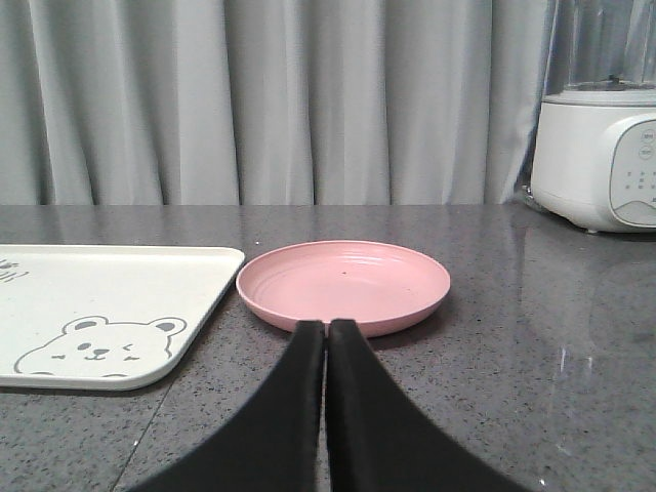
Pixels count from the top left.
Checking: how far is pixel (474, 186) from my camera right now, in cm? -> 84.9
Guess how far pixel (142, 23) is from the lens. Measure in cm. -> 79.5
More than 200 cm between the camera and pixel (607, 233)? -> no
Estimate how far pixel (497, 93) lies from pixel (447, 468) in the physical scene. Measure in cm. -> 83.3
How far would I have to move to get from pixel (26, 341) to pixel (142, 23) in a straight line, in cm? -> 56.5
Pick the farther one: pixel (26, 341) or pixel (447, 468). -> pixel (26, 341)
